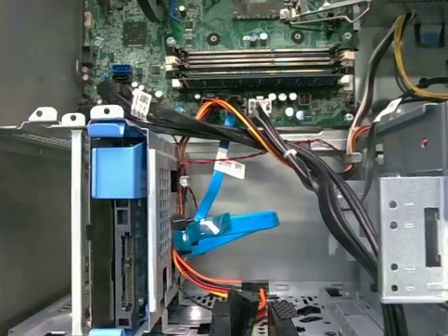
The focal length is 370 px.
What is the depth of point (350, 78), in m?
0.32
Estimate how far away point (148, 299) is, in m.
0.20
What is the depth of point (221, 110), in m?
0.30
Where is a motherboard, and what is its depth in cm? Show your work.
Pixel: (199, 29)
Edge pixels: (85, 38), (356, 38)
Span in pixels = 356 − 85 = 271 px
Actual span ≈ 24.4 cm
Distance from the camera = focal length × actual span ÷ span in pixels = 370 × 24.4 ÷ 271 = 33.3 cm
